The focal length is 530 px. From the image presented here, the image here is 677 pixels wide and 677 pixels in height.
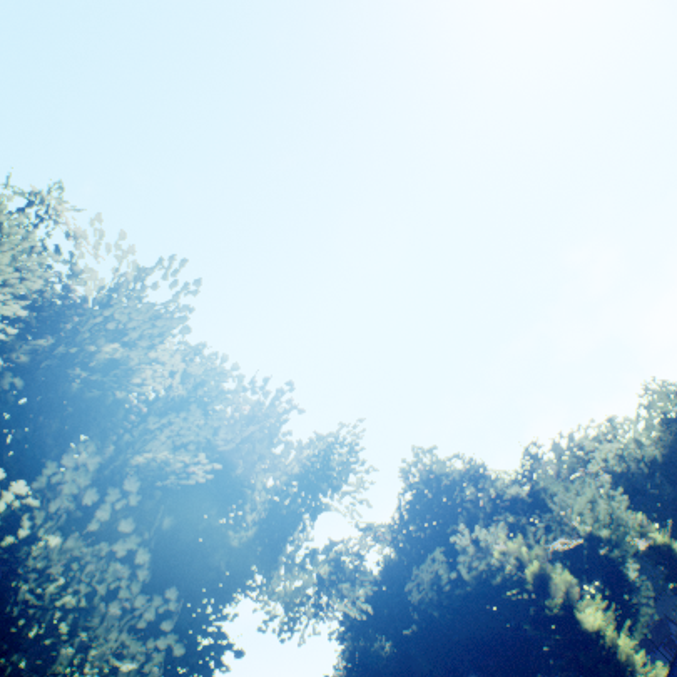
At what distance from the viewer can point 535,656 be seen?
38.0 metres

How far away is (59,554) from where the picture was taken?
15.8 m

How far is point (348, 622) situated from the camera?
46.8 metres

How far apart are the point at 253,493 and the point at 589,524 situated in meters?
30.5

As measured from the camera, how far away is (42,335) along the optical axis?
24498mm

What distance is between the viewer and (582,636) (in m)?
33.1

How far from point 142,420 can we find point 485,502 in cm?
3490

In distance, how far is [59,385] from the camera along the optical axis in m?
22.1

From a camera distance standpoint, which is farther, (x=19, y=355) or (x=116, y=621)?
(x=19, y=355)

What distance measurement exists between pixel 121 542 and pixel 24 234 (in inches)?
506

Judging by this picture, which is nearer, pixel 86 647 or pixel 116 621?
pixel 116 621

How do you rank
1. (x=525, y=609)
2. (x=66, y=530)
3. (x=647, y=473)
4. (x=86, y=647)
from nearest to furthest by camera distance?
(x=86, y=647) → (x=66, y=530) → (x=525, y=609) → (x=647, y=473)

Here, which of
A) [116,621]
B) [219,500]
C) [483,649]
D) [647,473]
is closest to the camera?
[116,621]

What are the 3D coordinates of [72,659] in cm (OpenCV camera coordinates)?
(-667, 802, 1349)

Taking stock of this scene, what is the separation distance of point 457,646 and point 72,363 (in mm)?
34016

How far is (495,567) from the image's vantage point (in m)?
40.7

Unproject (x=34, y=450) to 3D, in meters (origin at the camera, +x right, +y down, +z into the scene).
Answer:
(-11.52, 4.22, 20.07)

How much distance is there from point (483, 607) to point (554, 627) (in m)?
6.60

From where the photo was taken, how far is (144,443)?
876 inches

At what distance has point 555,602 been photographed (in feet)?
113

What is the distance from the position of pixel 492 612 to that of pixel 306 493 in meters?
19.3

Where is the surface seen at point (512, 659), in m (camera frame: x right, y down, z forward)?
(12.31, 22.84, 39.23)

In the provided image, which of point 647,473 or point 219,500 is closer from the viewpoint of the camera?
point 219,500
